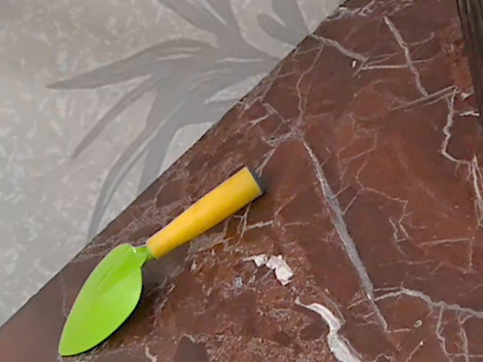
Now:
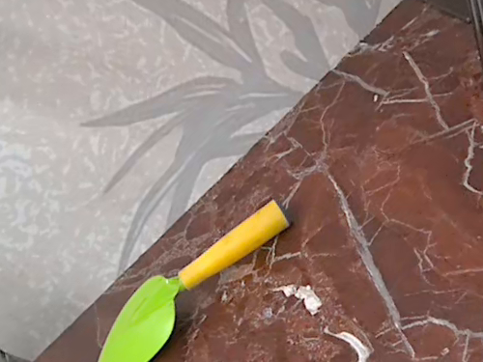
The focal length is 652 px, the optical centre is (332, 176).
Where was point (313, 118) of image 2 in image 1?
[290, 83]
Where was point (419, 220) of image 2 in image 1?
[395, 189]
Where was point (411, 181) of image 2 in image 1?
[388, 149]
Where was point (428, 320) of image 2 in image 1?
[401, 291]
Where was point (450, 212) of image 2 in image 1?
[427, 181]
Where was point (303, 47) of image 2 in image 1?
[281, 11]
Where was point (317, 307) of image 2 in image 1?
[288, 277]
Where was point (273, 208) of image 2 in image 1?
[246, 176]
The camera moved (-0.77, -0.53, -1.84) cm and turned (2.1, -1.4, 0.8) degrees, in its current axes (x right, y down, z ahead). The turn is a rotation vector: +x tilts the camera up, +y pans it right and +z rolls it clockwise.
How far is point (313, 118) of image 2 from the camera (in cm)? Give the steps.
In image 1: (290, 83)
Lens distortion: small, but non-square pixels can throw off triangulation
Depth ≈ 66.1 cm
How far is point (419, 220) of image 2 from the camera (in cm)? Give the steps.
In image 1: (395, 189)
Lens distortion: small
With the camera's turn undone = (395, 189) rotated by (-2.1, 1.4, -0.8) degrees = (412, 212)
Shift in y = 212 − 220 = -8 px, too small to triangulate
Depth ≈ 49.2 cm
